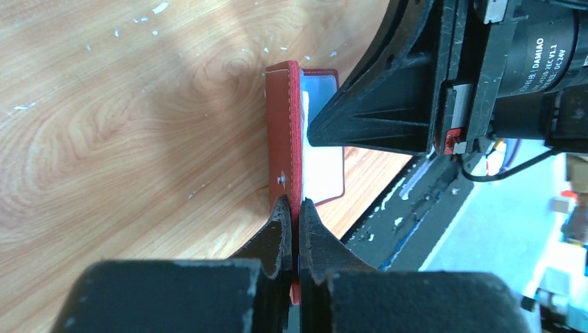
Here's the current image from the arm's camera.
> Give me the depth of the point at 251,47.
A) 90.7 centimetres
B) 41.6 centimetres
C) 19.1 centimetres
C
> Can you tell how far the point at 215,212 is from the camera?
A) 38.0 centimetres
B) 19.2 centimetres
B
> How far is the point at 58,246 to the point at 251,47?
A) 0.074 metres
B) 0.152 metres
B
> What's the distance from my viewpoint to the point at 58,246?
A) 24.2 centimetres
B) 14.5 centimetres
B
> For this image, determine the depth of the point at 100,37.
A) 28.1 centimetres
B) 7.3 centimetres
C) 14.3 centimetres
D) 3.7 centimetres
C
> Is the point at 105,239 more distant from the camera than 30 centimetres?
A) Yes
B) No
B
